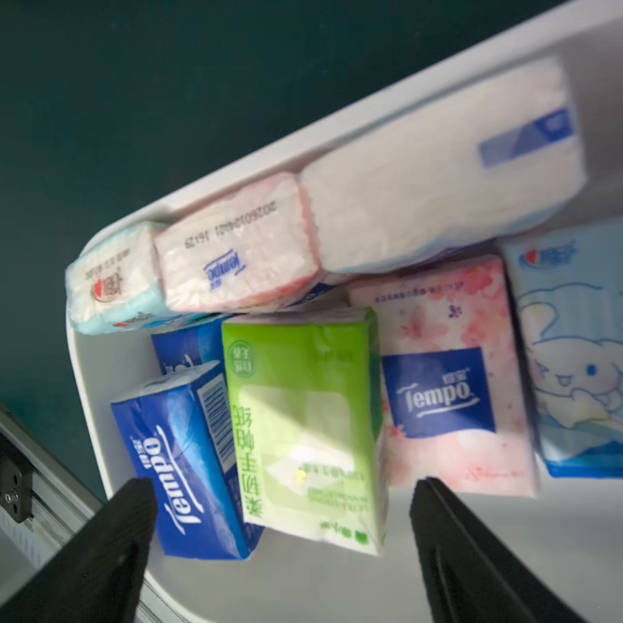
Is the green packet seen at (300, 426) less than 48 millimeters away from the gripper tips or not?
yes
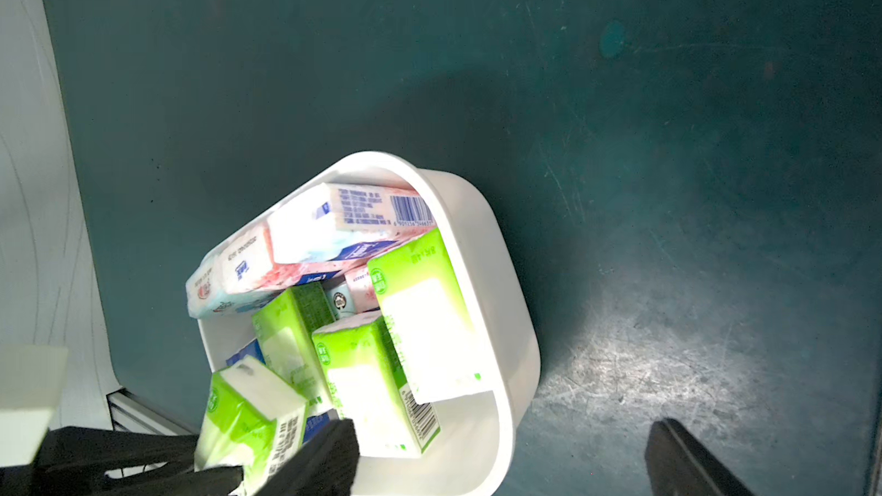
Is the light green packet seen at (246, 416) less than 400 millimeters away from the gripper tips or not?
yes
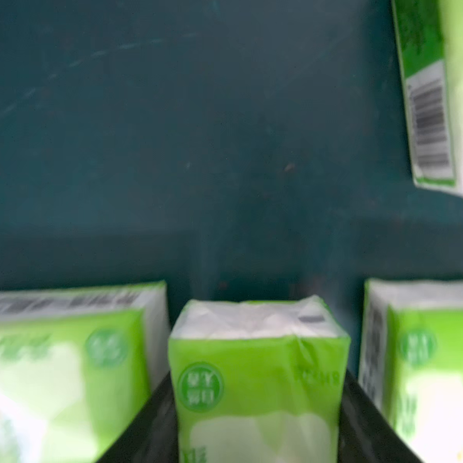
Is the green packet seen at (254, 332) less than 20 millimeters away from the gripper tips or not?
no
